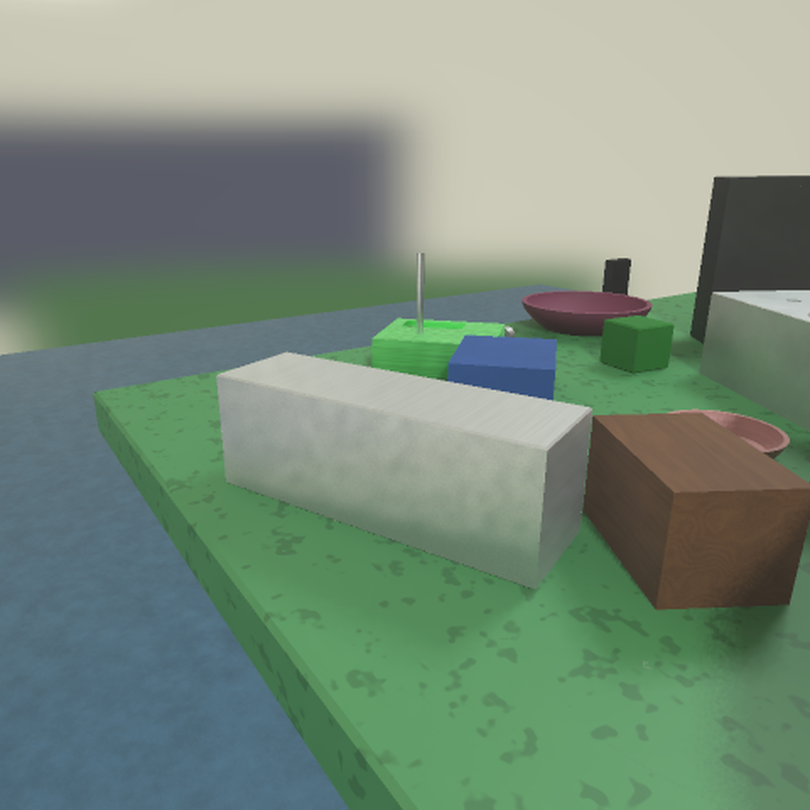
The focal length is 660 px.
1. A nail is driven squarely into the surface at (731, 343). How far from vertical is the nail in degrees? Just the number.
90
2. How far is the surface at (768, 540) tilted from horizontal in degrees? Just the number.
90
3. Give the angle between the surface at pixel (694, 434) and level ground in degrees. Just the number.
0
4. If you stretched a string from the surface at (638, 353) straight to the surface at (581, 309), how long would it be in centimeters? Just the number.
18.5
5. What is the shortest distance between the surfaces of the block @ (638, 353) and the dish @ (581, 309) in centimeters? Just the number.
4.7
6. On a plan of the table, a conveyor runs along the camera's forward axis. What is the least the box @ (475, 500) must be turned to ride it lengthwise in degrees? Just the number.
58
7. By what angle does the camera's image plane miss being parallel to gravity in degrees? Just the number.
19
